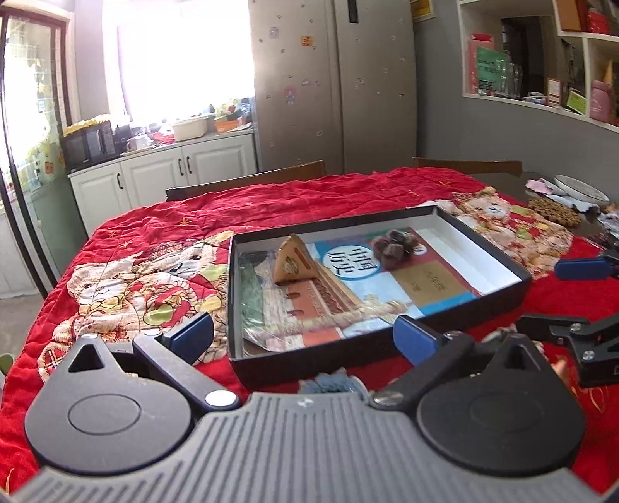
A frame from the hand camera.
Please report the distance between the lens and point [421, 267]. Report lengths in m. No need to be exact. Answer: 0.3m
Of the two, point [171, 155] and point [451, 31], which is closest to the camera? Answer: point [451, 31]
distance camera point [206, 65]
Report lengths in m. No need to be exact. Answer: 1.8m
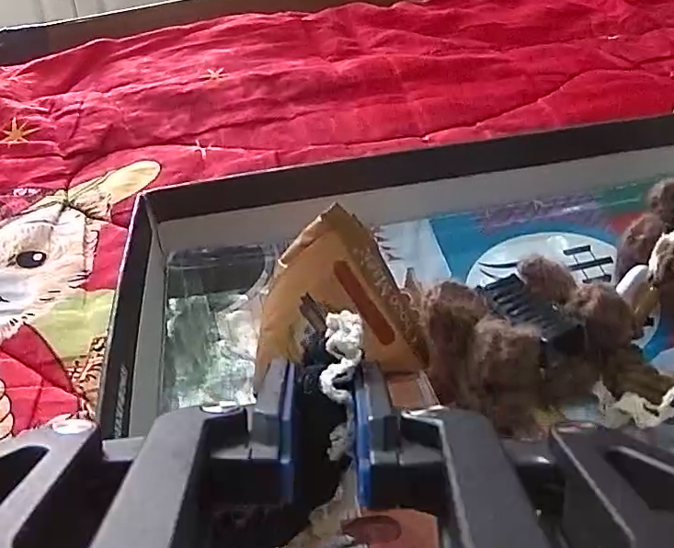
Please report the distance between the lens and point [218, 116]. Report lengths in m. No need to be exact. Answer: 0.4m
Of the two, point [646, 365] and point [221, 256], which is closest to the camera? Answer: point [646, 365]
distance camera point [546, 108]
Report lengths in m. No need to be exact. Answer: 0.4m
